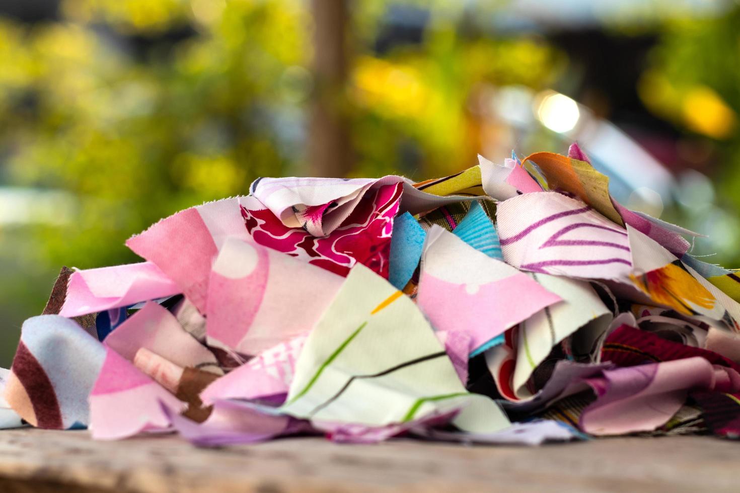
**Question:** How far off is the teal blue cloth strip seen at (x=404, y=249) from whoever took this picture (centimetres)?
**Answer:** 51.0 cm

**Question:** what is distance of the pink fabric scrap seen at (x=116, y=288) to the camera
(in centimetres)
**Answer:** 50.2 cm

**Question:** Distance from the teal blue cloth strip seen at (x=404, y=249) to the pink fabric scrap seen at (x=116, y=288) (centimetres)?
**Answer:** 13.2 cm

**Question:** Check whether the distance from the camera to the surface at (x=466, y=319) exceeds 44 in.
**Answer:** no

